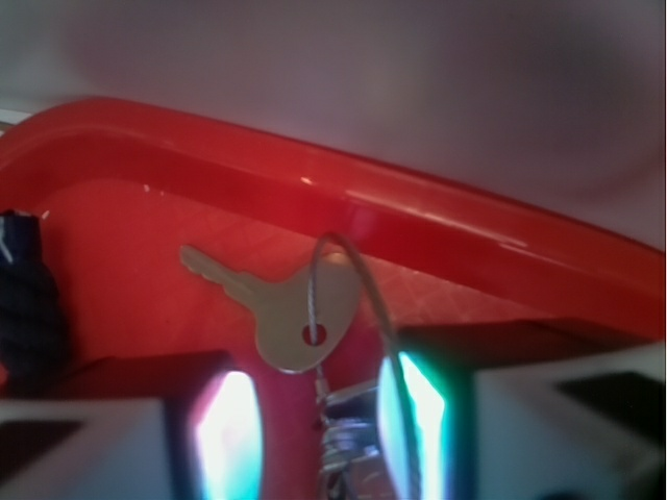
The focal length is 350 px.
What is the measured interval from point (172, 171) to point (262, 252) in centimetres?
3.3

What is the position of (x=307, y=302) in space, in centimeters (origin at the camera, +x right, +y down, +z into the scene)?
(-0.2, 1.2, 8.5)

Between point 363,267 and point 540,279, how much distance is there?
0.137 feet

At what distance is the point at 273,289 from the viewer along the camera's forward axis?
0.285 feet

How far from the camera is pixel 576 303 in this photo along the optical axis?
7.9 cm

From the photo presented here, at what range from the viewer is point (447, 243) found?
0.079m

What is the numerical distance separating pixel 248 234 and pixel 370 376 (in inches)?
1.88

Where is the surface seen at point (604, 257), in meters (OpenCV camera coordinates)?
(0.064, 0.001, 0.072)

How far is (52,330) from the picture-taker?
8.5cm

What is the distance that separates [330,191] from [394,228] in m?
0.017

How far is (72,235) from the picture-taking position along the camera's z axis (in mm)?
97

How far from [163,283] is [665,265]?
124 mm

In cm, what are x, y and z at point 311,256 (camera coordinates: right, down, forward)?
(-0.1, 0.0, 9.0)

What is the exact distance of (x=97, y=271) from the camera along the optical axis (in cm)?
9.4

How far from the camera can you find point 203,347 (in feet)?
0.287

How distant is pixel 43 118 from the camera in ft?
0.306

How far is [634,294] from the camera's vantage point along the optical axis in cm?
7.2
